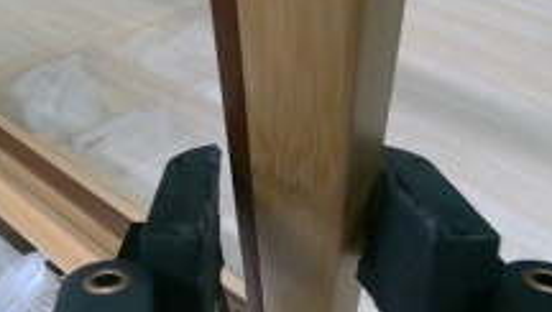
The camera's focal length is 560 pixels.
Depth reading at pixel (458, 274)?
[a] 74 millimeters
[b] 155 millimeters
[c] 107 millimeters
a
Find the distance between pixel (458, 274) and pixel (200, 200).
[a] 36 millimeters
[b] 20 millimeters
a
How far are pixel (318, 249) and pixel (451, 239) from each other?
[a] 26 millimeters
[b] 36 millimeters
a
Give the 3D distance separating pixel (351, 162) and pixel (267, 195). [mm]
18 millimeters
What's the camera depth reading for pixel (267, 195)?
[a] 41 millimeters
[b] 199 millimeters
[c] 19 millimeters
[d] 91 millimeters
d
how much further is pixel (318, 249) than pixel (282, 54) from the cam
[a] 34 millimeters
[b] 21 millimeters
b
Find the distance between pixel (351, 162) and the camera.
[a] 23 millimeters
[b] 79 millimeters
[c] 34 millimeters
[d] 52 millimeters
b
